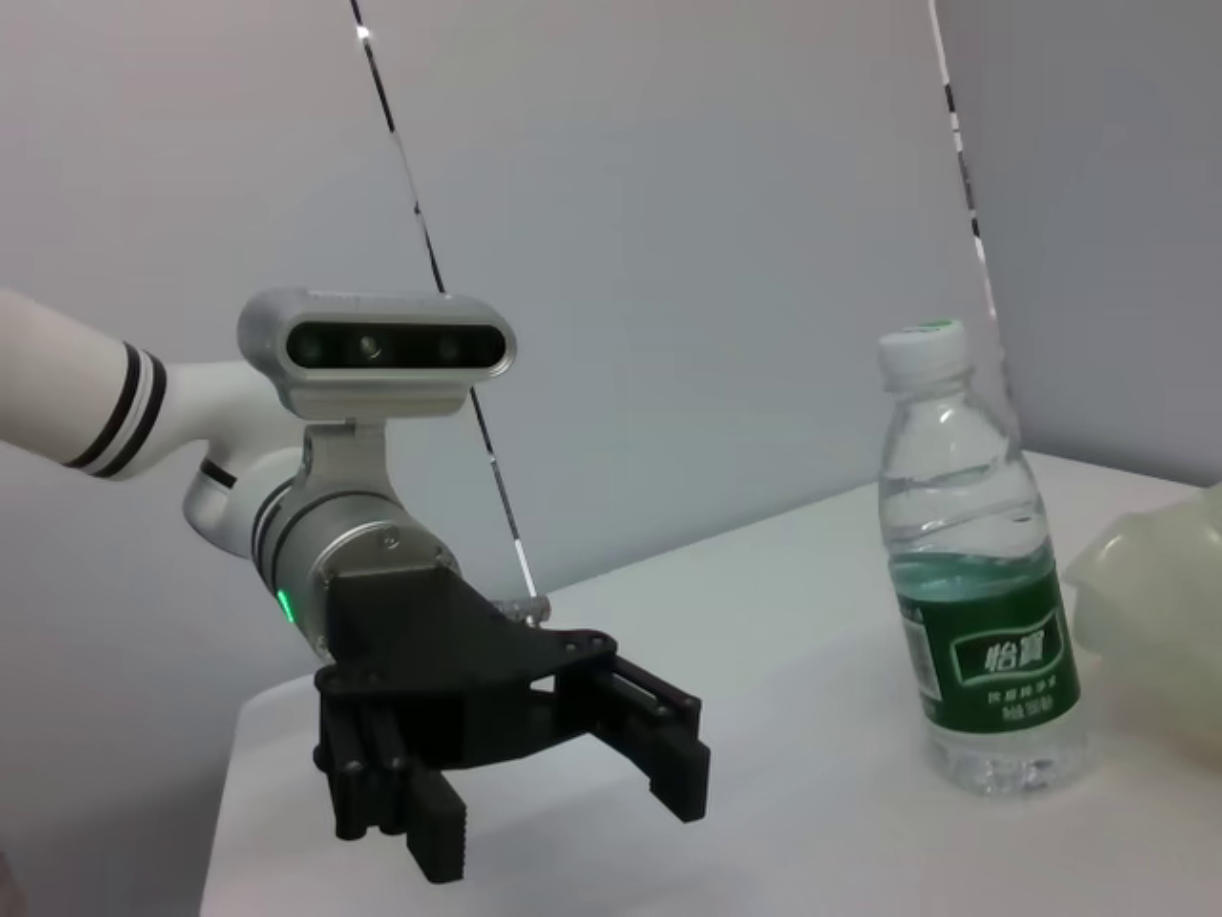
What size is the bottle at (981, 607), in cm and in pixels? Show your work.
Real size: about 17.9 cm
Endpoints: (921, 325), (1021, 792)
Apparent size = sqrt((1021 - 921)^2 + (792 - 325)^2) = 478 px
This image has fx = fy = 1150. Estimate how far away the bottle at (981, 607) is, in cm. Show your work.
Depth = focal length * real size / apparent size = 1150 * 17.9 / 478 = 43.1 cm
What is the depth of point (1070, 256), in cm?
78.6
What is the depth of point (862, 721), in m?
0.54
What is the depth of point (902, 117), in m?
0.85
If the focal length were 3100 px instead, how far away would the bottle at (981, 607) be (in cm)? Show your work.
Depth = focal length * real size / apparent size = 3100 * 17.9 / 478 = 116.1 cm
